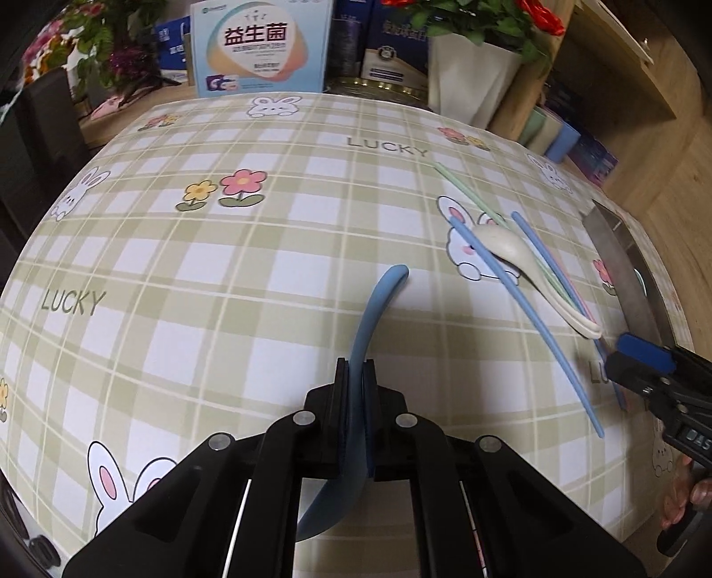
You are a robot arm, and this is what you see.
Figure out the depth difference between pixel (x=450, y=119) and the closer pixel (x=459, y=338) 21.2 cm.
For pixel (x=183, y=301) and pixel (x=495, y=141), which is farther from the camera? Pixel (x=495, y=141).
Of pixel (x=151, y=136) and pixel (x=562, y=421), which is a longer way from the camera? Pixel (x=151, y=136).
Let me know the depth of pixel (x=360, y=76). 51.6 cm.
